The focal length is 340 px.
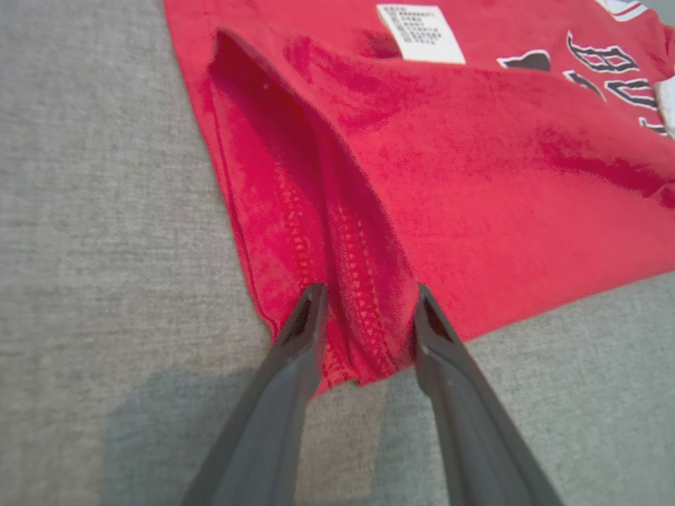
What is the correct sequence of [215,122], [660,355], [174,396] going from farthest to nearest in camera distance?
[660,355] > [215,122] > [174,396]

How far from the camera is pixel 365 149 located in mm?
120

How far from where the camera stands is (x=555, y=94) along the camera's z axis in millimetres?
137

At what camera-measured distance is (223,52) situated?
10.9 centimetres

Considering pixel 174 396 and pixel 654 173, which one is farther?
pixel 654 173

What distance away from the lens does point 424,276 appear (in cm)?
11.2

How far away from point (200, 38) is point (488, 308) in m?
0.130

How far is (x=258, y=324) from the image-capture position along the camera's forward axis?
92 millimetres

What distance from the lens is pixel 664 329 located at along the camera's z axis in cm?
14.9

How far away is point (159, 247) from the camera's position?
0.301 ft

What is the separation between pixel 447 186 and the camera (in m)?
0.128

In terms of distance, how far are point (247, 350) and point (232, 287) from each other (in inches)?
0.66

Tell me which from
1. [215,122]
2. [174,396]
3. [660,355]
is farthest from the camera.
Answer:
[660,355]

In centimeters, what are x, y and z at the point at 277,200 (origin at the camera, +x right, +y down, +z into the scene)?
(-1.8, -1.6, 10.7)

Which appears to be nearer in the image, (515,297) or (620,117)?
(515,297)

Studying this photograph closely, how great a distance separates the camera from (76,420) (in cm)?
7.5

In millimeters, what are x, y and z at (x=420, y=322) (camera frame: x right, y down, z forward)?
(21, 18, 85)

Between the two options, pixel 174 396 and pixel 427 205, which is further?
pixel 427 205

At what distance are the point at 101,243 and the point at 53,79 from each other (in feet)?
0.166

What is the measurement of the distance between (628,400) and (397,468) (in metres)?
0.112

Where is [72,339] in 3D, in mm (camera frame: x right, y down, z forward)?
(-58, 19, 79)

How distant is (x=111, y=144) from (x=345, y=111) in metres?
0.069
